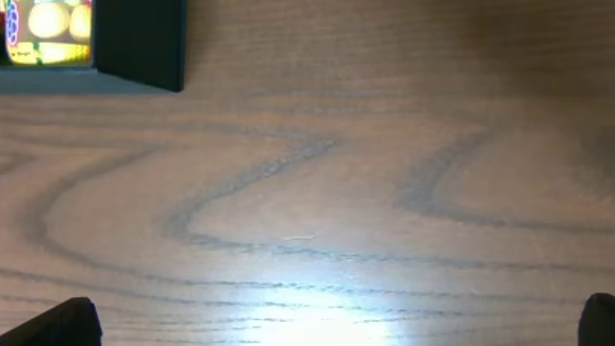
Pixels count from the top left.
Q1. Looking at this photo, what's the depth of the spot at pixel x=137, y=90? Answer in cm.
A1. 28.4 centimeters.

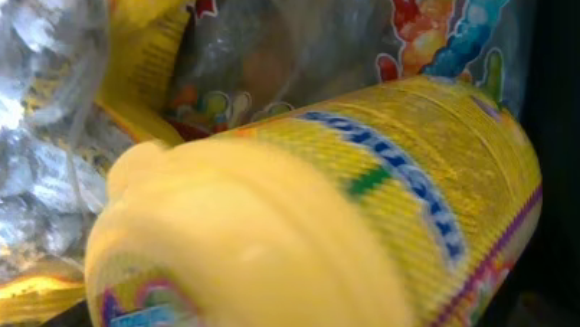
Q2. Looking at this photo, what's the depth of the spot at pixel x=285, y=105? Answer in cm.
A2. 13.6 centimeters.

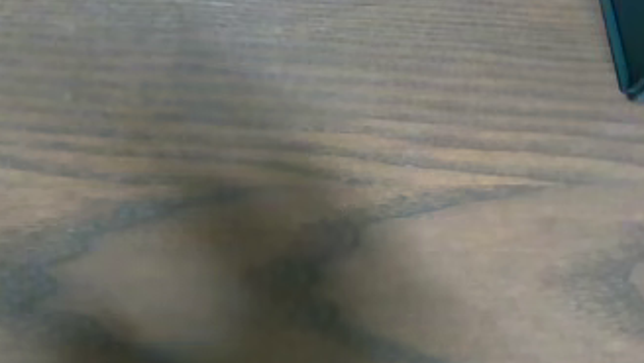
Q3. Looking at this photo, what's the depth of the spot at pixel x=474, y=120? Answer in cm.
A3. 24.6 centimeters.

